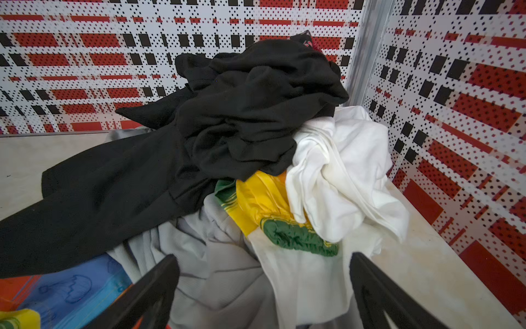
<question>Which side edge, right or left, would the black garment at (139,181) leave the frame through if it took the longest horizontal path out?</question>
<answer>Right.</answer>
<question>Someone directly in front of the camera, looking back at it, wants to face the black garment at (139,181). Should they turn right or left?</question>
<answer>Right.</answer>
